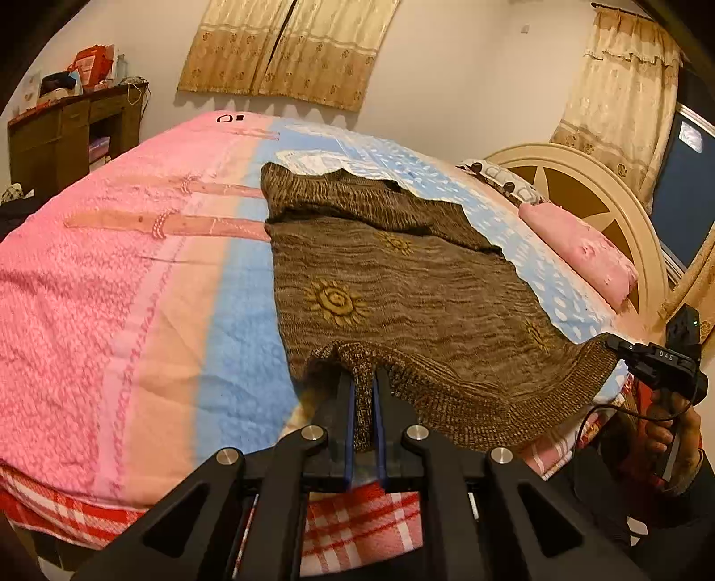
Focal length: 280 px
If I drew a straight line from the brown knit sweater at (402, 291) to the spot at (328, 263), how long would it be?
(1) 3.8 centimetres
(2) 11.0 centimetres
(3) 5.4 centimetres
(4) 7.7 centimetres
4
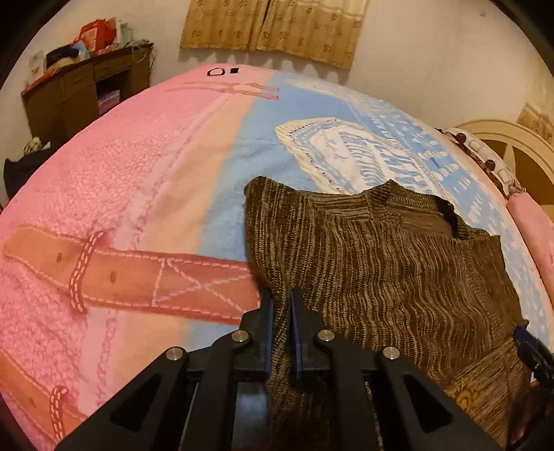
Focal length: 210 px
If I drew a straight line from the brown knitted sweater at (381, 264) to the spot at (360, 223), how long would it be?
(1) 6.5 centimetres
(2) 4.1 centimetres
2
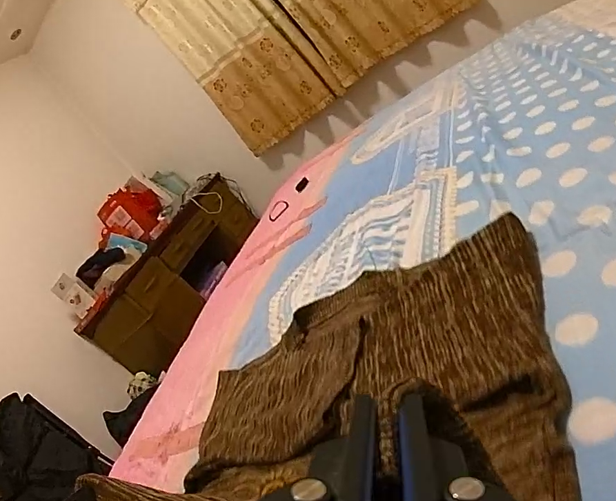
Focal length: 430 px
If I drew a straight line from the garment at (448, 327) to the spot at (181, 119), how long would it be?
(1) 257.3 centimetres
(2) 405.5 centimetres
1
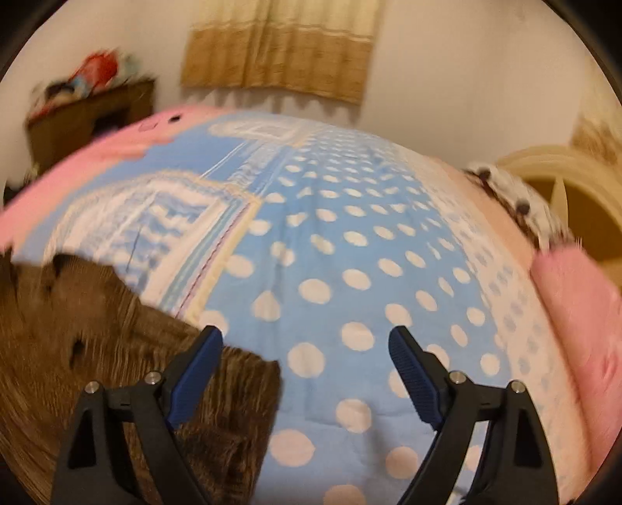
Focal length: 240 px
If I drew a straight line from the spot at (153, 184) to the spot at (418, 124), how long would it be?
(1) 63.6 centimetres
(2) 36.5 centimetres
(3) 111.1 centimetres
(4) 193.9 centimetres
4
